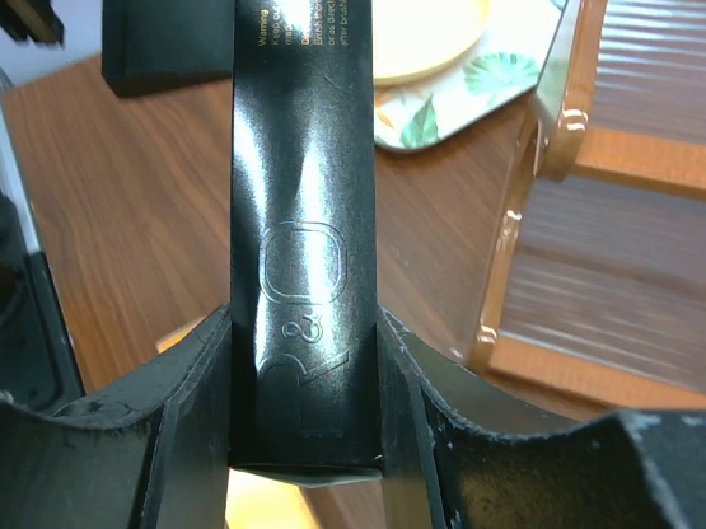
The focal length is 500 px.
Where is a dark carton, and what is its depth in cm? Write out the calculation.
Position in the image: (302, 196)
Edges: (230, 212), (374, 212)
Size in the image = 374 - 230 = 144 px
Real size ~ 3.8 cm
Distance = focal length * real size / size in the image = 500 * 3.8 / 144 = 13.2 cm
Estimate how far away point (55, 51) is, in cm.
52.9
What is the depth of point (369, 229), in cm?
13.0
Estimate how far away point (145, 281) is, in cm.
37.5
